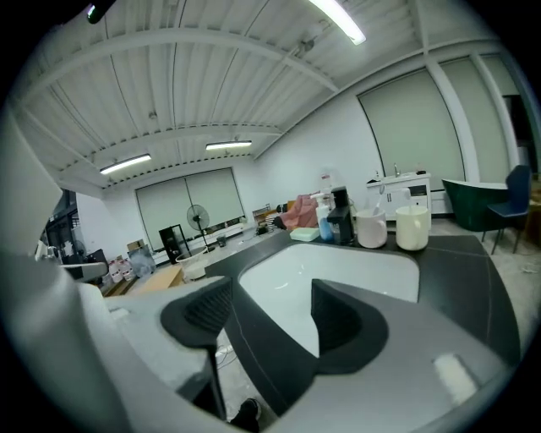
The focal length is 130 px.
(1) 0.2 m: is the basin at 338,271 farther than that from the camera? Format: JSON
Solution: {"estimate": true}
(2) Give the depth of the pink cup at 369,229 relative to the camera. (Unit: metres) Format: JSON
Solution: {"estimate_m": 0.29}
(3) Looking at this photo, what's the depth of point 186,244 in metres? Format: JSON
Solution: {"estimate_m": 3.45}
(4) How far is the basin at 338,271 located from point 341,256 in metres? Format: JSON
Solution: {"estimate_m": 0.07}
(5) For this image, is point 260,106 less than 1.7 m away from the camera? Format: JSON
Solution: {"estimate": false}
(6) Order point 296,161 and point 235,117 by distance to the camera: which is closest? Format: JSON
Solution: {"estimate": "point 235,117"}
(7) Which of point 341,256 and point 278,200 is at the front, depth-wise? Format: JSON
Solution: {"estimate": "point 341,256"}
